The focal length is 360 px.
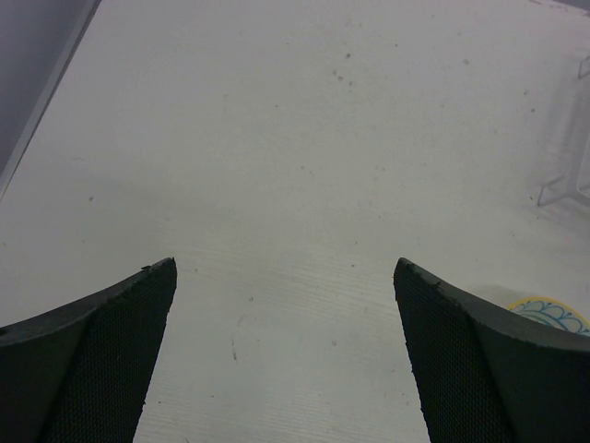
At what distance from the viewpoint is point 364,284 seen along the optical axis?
374 mm

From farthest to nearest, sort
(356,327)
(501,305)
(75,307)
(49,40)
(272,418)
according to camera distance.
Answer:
(49,40)
(501,305)
(356,327)
(272,418)
(75,307)

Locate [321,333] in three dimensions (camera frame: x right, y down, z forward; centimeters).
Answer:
(2.0, 10.7, 35.4)

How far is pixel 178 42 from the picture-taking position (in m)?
0.430

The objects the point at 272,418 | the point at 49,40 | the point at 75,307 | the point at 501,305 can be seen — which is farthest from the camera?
the point at 49,40

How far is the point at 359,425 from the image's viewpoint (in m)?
0.335

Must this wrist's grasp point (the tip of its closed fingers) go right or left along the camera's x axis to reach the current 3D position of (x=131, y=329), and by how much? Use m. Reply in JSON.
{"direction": "left", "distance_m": 0.046}

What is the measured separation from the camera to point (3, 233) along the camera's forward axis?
0.343 metres

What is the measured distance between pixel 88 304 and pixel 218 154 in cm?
31.2

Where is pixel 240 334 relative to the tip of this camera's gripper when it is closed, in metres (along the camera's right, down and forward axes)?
(-0.050, 0.081, 0.196)

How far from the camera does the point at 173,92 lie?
0.410 metres

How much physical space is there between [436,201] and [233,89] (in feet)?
0.886

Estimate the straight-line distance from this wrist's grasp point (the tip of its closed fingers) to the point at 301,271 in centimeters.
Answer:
22.2

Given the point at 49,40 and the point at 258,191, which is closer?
the point at 258,191

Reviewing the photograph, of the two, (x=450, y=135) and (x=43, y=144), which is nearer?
(x=43, y=144)

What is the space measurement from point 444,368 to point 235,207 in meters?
0.310

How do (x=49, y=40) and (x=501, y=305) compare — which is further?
(x=49, y=40)

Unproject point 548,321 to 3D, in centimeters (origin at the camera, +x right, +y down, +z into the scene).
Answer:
(24.7, 9.7, 35.4)

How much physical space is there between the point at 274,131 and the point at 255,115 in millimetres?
29

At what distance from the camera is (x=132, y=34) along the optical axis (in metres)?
0.426

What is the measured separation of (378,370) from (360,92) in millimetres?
319

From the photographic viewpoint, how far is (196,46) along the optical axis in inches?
16.98

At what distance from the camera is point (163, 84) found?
1.349ft

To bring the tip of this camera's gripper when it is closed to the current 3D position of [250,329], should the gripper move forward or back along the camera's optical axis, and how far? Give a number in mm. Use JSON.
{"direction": "forward", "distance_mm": 198}

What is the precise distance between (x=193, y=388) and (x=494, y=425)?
1.013ft

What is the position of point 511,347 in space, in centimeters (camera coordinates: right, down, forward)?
(3.7, 2.2, 6.2)

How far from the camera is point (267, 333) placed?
0.347 meters
